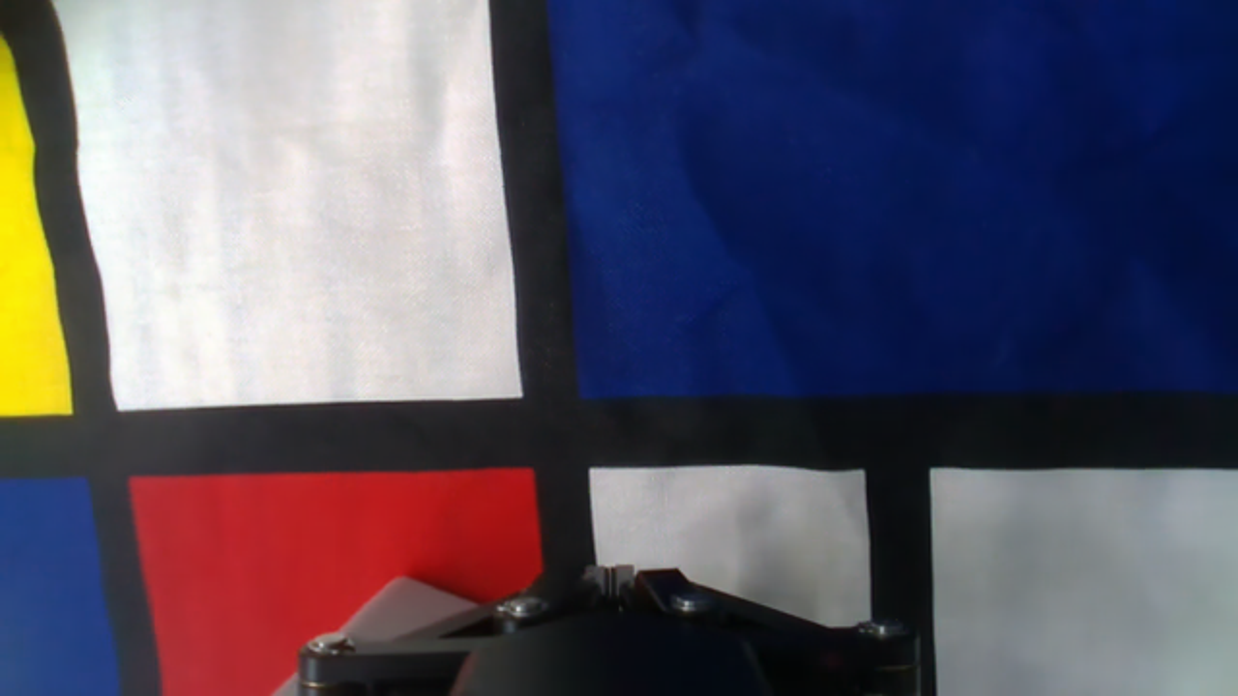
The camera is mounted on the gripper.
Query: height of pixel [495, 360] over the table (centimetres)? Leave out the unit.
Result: 0.0
